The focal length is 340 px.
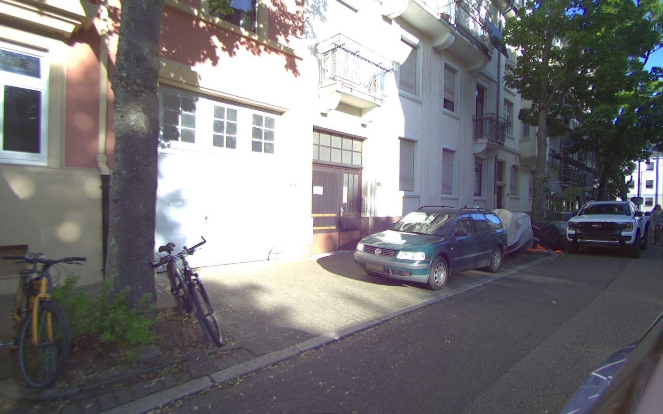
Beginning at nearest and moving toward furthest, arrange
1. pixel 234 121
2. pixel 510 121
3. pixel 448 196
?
pixel 234 121 → pixel 448 196 → pixel 510 121

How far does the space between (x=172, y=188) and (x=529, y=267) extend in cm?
867

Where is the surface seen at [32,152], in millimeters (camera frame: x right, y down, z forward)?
(-4530, -754, 5281)

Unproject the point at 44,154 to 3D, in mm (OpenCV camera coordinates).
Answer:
(-4424, -731, 5355)

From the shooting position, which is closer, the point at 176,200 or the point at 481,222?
the point at 176,200

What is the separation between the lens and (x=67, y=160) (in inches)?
212

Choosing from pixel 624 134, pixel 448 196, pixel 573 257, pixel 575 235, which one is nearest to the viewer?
pixel 573 257

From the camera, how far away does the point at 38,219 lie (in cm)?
515

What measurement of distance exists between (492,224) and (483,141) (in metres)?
9.07

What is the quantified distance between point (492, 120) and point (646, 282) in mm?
9689

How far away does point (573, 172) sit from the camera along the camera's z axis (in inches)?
1046

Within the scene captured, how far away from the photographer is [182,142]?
23.1ft

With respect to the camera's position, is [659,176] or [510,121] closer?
[510,121]

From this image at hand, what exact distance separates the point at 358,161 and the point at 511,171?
12566 mm

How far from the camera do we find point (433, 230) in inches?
270

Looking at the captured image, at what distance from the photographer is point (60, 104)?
5317 millimetres

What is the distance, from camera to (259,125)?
826cm

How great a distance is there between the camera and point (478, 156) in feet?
54.6

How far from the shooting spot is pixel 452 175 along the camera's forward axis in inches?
582

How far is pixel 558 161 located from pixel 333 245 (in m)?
24.4

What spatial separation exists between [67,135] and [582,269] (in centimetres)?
1119

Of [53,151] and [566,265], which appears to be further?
[566,265]

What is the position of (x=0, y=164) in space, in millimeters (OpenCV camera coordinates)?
(-4629, -532, 4852)
